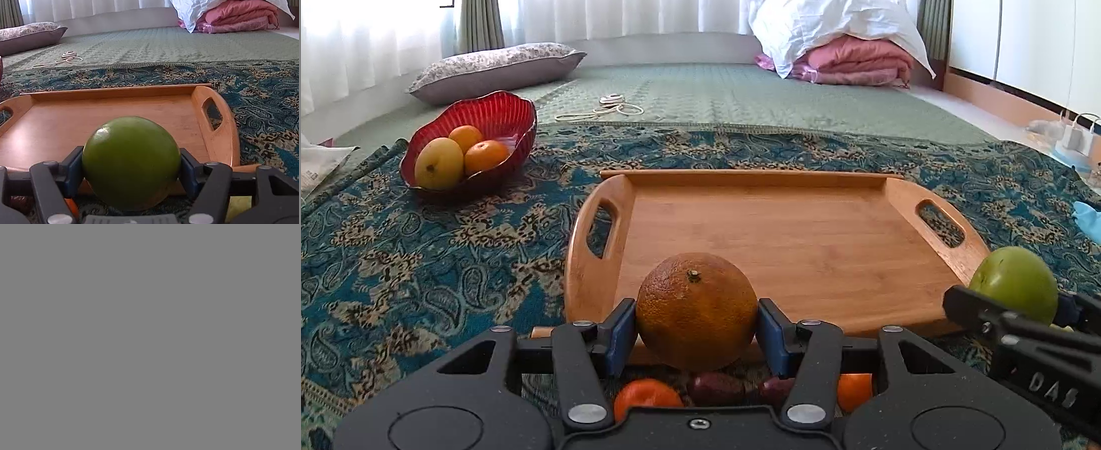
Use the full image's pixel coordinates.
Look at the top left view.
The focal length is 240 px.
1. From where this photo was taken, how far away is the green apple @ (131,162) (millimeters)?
109
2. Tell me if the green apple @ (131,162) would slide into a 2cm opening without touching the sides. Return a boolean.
False
